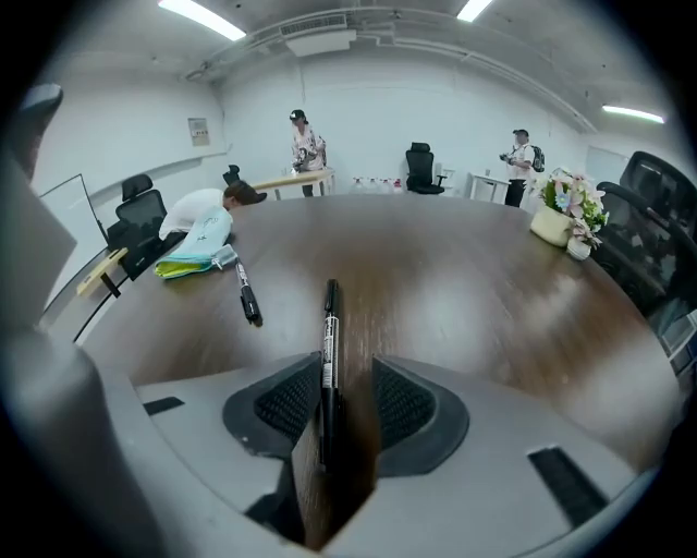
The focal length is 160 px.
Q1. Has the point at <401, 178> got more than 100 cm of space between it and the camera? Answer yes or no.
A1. yes

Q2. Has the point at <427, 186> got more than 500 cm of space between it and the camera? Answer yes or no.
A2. no

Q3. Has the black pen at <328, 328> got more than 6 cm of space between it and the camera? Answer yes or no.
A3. yes

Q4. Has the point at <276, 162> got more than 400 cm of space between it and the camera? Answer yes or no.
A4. no

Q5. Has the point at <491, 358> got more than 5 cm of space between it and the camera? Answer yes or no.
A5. yes

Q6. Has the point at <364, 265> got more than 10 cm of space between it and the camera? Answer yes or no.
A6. yes

